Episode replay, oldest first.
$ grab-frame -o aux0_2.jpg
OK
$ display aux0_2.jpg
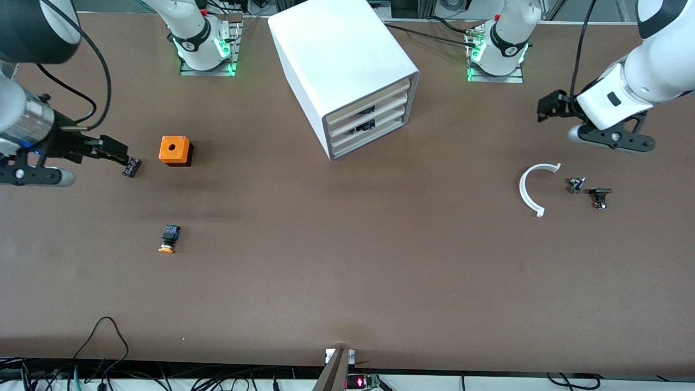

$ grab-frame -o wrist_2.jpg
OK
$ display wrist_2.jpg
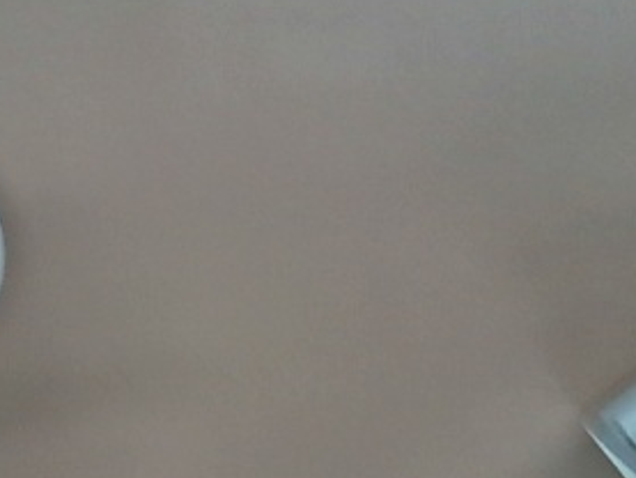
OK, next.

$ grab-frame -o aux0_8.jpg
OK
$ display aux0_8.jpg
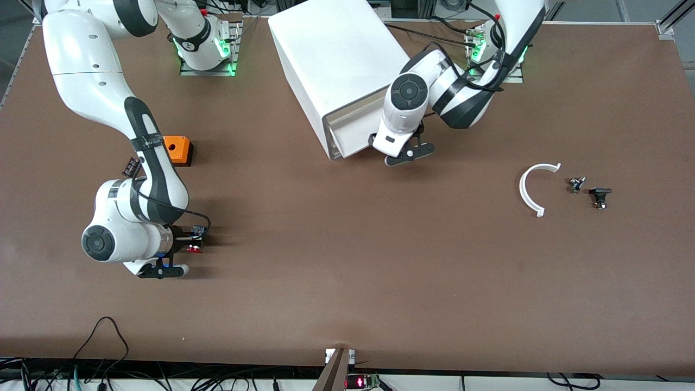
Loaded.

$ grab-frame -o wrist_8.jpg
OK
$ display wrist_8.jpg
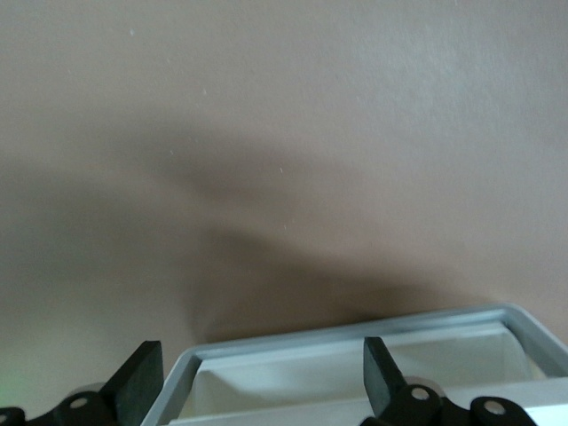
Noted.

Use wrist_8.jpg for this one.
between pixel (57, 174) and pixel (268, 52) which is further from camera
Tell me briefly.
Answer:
Pixel (57, 174), by depth.
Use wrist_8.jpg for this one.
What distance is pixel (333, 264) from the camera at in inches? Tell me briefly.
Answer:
Its depth is about 10.8 in.
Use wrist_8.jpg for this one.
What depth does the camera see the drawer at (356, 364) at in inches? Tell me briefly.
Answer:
The drawer at (356, 364) sits about 10.5 in away.
